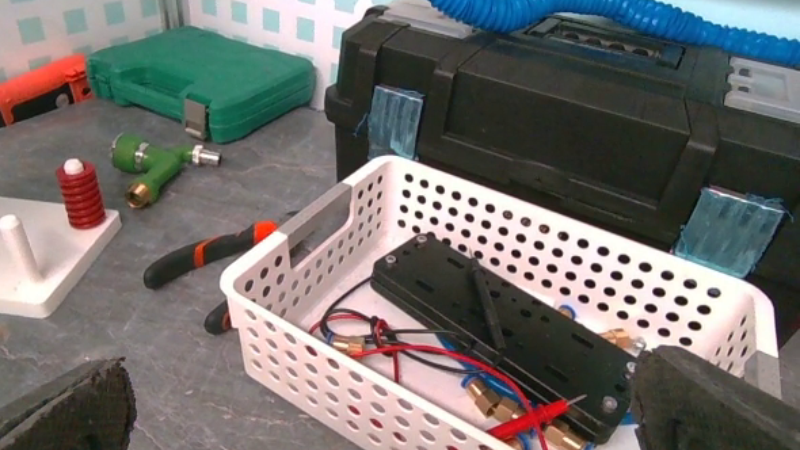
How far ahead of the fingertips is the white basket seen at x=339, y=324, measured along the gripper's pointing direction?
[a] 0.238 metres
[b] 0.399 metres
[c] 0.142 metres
[a]
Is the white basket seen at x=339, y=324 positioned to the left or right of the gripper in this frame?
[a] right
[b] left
[b]
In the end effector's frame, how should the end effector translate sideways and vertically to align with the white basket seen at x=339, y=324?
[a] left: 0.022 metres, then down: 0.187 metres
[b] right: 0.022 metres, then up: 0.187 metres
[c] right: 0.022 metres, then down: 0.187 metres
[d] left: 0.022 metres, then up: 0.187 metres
[a]
